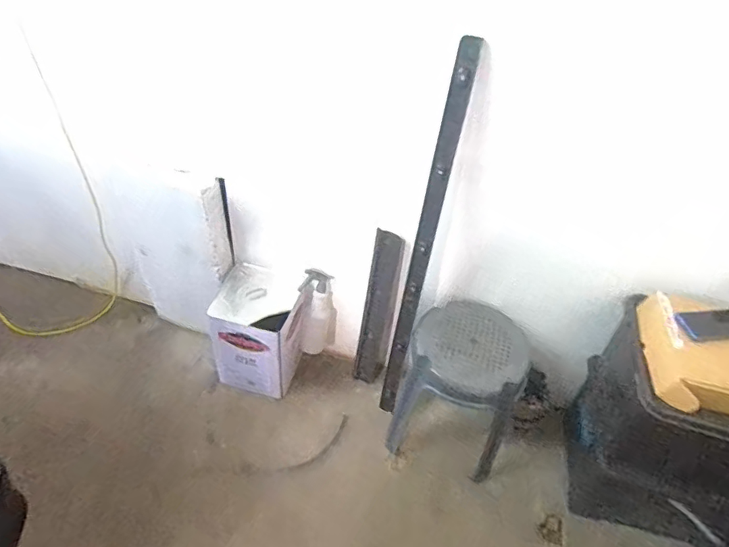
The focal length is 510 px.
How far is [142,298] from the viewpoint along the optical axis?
191.1cm

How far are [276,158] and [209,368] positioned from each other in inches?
30.16

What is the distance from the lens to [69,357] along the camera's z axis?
5.941 feet

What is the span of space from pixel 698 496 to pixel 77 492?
5.669 feet

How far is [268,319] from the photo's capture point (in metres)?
1.511

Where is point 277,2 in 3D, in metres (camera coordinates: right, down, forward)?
(-0.253, -0.793, 1.476)

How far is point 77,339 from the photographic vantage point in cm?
185.2

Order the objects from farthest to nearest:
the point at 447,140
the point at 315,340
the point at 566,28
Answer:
the point at 315,340, the point at 566,28, the point at 447,140

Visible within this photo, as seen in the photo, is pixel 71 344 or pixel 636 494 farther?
pixel 71 344

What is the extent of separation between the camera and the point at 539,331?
154.4 centimetres

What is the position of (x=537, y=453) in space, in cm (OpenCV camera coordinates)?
(54.3, 56.6, 158.2)

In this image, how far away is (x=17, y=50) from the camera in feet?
4.192

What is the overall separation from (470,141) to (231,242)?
812 millimetres

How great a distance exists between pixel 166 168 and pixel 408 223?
0.772 metres

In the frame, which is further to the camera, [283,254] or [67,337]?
[67,337]

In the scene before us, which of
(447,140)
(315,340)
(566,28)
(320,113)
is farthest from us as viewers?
(315,340)

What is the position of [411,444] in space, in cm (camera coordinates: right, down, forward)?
(15.3, 55.4, 163.8)

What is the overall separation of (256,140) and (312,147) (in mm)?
174

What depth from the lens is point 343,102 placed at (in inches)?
61.62

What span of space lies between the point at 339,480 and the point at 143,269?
0.999 metres

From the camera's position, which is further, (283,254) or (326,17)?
(283,254)

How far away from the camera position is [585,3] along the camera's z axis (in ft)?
4.418

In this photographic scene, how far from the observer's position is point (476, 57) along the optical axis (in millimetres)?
1026
